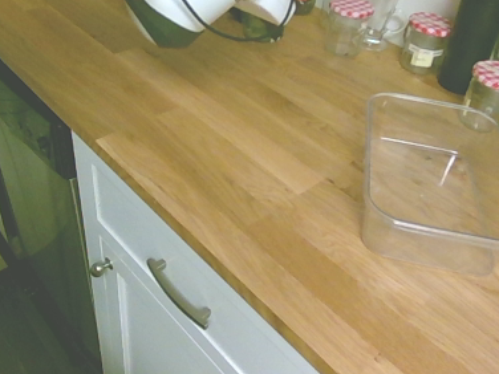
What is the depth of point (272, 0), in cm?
71.2
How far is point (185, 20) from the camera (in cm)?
61.8
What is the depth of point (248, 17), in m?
0.907
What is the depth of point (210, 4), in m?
0.599
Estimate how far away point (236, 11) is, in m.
0.871
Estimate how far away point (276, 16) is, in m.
0.730
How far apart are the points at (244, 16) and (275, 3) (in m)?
0.186
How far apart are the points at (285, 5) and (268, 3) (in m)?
0.034
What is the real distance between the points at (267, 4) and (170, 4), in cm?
16.4
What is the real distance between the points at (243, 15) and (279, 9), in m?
0.175
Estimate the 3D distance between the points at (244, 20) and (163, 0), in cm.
32.3
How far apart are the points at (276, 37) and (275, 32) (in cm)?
1.9
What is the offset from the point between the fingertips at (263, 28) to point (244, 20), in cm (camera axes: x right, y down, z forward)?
-3.2, -1.5, 0.4
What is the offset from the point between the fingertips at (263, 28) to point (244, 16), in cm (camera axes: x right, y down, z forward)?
-3.2, -2.0, -0.1
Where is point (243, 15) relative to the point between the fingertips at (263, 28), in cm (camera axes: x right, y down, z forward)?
-3.4, -2.1, -0.6
